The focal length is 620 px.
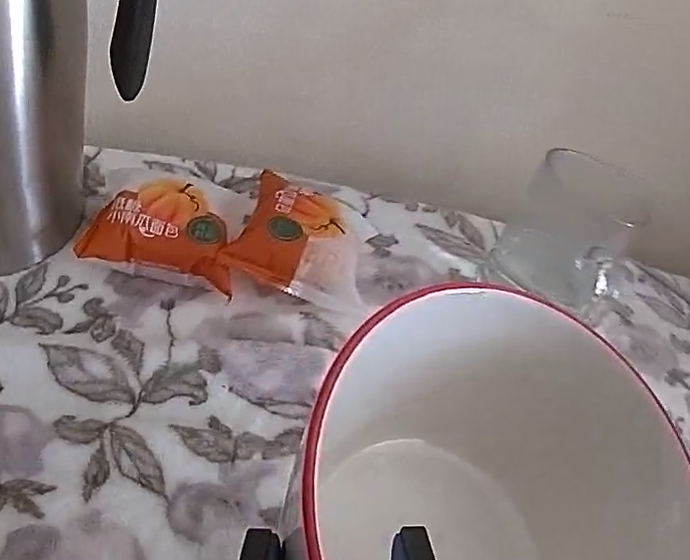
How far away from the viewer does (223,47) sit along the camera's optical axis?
0.44 meters

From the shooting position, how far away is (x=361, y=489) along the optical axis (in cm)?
16.0

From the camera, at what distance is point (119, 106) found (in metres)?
0.46

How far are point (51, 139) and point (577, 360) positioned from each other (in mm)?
297

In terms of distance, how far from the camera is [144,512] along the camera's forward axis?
258 mm

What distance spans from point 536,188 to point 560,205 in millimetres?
23

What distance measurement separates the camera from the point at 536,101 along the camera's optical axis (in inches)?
19.32

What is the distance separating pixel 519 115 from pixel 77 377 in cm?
39.8

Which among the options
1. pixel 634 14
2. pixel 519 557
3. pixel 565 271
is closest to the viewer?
pixel 519 557

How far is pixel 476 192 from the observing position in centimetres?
54.6

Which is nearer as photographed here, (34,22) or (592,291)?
(34,22)

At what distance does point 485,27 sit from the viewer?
17.60 inches

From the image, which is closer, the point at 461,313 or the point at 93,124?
the point at 461,313

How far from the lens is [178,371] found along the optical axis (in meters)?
0.32

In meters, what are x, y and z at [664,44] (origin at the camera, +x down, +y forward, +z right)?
(-0.213, 0.455, 0.270)

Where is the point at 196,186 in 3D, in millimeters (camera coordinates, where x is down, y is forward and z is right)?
(-60, 378, -92)

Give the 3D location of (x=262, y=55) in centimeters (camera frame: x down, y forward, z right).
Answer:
(-17.3, 44.9, -6.1)

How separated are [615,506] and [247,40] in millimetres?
406

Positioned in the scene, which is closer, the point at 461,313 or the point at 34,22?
the point at 461,313

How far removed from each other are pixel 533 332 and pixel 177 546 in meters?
0.19

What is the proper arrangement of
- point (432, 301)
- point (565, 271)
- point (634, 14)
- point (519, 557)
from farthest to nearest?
point (634, 14) → point (565, 271) → point (519, 557) → point (432, 301)

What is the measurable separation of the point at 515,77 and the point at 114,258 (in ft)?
1.11

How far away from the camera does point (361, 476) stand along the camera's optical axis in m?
0.16
